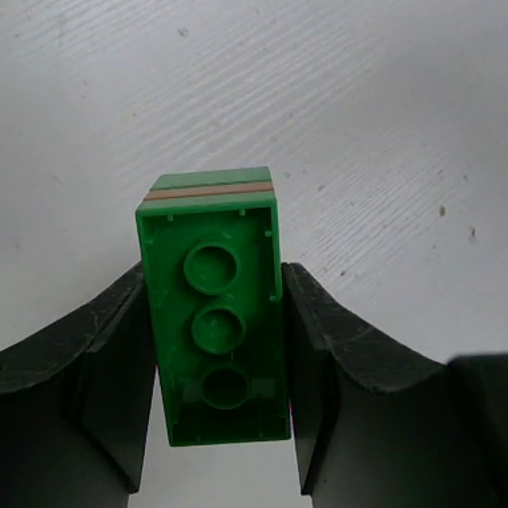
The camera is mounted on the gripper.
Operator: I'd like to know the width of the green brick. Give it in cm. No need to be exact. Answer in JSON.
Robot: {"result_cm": 3}
